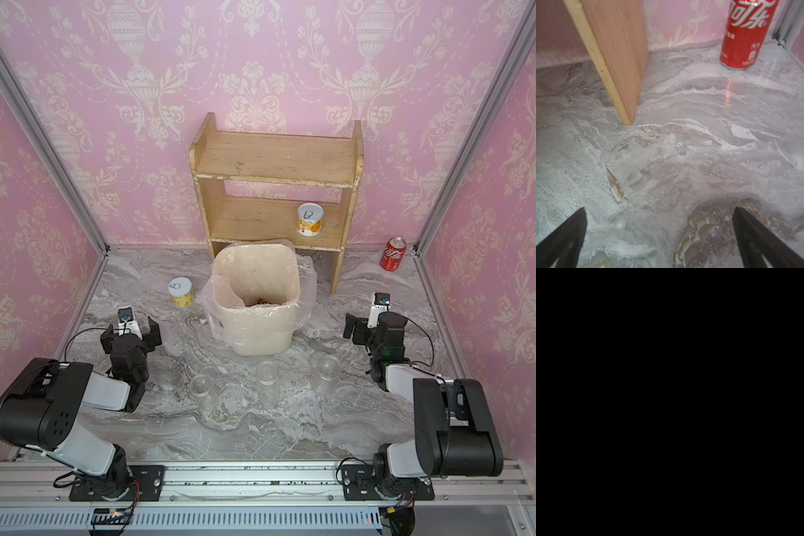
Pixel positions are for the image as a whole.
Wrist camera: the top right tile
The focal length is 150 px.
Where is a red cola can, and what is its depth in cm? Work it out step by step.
Location: (745, 35)
Edge pixels: (725, 28), (765, 36)
Apparent size = √((765 − 725)² + (36 − 28)²) = 41 px
Real size ≈ 6.4 cm
Depth = focal length × real size / apparent size = 150 × 6.4 / 41 = 23.4 cm
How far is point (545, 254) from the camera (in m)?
0.062
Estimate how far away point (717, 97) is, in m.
0.259
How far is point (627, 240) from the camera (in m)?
0.162
